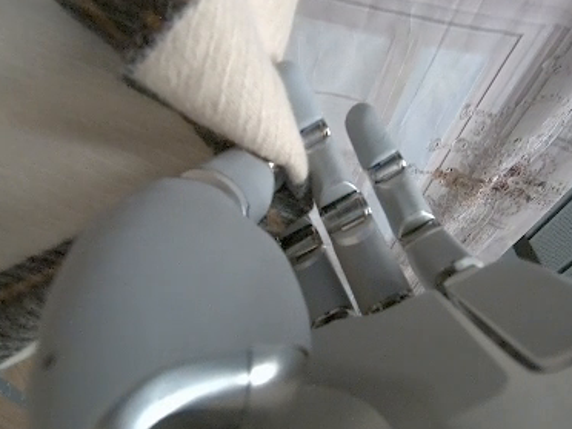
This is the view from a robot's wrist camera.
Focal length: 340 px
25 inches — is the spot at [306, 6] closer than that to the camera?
yes
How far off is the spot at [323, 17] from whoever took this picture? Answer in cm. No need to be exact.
It's roughly 39 centimetres from the lens.
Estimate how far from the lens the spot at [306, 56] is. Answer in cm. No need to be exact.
Depth: 43 centimetres.
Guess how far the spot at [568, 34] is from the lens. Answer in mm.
Estimated at 395 millimetres.
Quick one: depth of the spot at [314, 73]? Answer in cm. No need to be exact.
44 centimetres from the camera.
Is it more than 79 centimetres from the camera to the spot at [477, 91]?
no
